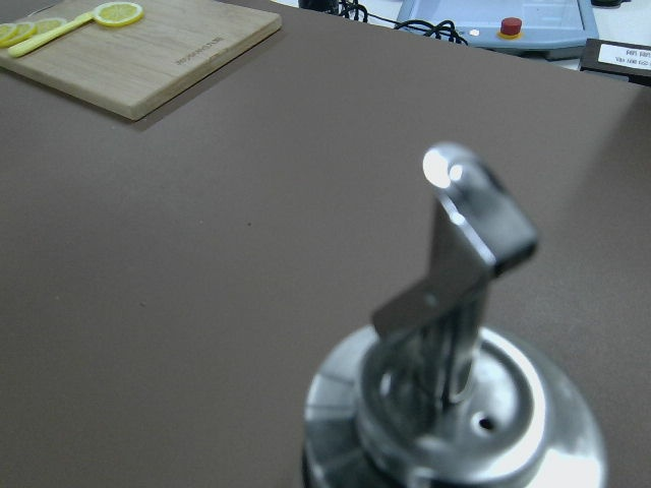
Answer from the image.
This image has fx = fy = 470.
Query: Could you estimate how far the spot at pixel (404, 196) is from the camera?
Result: The camera is 36.5 cm from the spot at pixel (404, 196).
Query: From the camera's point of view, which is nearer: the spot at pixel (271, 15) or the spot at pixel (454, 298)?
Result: The spot at pixel (454, 298) is closer.
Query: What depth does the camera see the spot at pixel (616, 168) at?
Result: I'd say 36.9 cm.
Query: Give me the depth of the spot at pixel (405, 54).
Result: Looks like 52.1 cm.
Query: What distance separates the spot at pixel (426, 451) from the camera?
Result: Its depth is about 17.0 cm.
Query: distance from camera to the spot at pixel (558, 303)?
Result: Close to 28.9 cm.
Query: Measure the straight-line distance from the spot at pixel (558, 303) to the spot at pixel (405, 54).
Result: It comes to 34.3 cm.
